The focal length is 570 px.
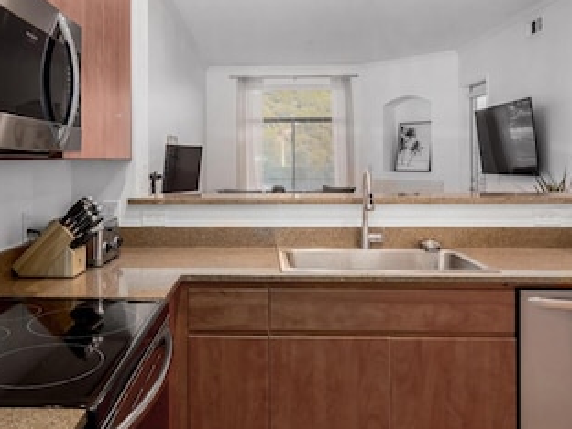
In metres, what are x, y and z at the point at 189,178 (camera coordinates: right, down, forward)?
(-0.76, -0.29, 4.33)

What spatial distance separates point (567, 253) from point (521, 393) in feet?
2.32

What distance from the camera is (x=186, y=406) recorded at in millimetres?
2084

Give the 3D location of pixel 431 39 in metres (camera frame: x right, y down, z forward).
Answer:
(1.72, -2.12, 6.84)

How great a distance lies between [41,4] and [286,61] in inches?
278

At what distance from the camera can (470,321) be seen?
2116 mm

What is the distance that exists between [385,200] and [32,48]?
5.75ft

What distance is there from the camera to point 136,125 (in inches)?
101

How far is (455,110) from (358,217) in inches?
222

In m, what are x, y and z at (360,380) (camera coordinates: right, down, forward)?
(0.25, 0.58, 2.13)

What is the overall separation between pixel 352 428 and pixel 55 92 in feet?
5.08

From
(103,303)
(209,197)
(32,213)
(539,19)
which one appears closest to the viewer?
(103,303)

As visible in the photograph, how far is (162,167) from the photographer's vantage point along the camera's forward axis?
456 centimetres

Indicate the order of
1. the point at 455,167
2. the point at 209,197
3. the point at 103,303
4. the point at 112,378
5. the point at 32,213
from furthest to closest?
the point at 455,167 → the point at 209,197 → the point at 32,213 → the point at 103,303 → the point at 112,378

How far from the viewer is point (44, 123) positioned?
4.12ft

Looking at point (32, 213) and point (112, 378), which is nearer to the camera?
point (112, 378)

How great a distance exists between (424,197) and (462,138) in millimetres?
5438

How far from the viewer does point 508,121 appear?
589 centimetres

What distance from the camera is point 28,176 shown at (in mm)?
1996

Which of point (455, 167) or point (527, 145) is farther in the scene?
point (455, 167)

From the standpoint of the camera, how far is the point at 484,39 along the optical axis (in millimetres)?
6640

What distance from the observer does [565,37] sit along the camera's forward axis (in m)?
5.04

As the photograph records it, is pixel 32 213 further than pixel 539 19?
No
